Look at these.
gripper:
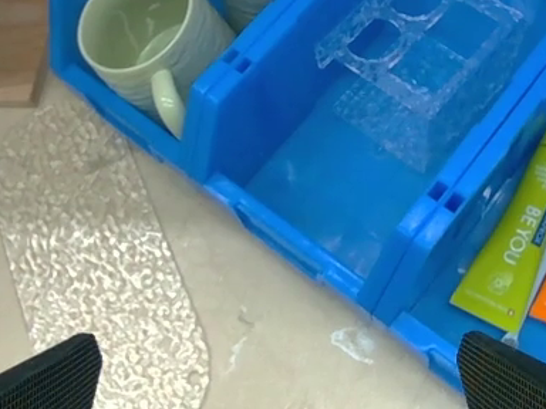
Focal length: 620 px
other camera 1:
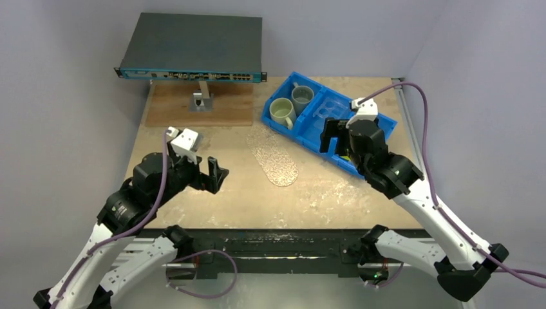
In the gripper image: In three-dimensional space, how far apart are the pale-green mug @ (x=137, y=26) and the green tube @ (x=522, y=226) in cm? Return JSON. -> {"value_cm": 30.9}
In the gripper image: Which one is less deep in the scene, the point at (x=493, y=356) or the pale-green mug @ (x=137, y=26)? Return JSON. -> {"value": "point at (x=493, y=356)"}
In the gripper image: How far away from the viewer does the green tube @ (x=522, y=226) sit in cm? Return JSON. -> {"value_cm": 40.3}
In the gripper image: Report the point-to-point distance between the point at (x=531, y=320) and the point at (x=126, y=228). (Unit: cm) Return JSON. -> {"value_cm": 29.5}
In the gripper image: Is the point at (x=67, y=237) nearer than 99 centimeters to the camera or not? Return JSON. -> {"value": true}
